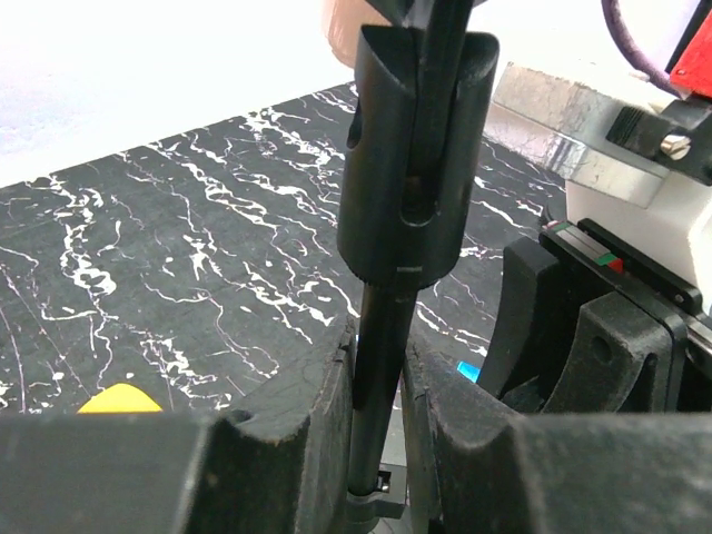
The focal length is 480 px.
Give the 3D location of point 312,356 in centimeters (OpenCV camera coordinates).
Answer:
(-1.0, 2.1, 11.1)

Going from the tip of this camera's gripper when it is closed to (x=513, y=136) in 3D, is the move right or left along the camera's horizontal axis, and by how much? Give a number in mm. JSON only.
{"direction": "right", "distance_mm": 35}

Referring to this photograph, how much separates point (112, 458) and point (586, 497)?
0.031 m

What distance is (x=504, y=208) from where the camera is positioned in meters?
0.573

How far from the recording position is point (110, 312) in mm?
405

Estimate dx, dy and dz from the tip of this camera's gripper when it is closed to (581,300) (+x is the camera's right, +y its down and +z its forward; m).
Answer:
(0.068, -0.008, 0.005)

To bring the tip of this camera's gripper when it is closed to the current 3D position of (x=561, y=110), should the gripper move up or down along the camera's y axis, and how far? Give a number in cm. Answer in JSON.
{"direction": "up", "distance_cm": 5.7}

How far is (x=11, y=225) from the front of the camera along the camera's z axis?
0.469m

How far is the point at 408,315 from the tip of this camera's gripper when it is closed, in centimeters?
4.9

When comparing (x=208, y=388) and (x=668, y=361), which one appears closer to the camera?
(x=668, y=361)

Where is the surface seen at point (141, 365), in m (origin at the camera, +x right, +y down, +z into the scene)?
(-0.161, 0.075, 0.372)

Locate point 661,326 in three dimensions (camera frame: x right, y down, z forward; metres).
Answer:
(0.082, 0.016, 0.123)

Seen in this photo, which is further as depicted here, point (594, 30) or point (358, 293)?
point (594, 30)

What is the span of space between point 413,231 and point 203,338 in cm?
34.3

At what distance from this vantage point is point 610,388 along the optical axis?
0.425 ft

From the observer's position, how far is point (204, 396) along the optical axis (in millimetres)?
357

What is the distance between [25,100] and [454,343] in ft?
1.603

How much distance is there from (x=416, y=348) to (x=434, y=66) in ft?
0.211

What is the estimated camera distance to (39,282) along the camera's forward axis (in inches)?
16.61

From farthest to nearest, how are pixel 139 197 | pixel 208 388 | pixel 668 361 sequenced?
1. pixel 139 197
2. pixel 208 388
3. pixel 668 361

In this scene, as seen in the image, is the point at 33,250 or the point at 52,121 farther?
the point at 52,121

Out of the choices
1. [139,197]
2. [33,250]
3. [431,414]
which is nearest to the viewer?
[431,414]

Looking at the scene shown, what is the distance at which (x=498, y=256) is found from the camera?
0.506m

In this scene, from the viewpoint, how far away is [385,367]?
10.8 centimetres

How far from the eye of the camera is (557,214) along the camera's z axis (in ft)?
1.813

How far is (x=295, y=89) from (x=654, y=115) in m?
0.693

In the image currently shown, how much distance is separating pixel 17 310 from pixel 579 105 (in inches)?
17.30
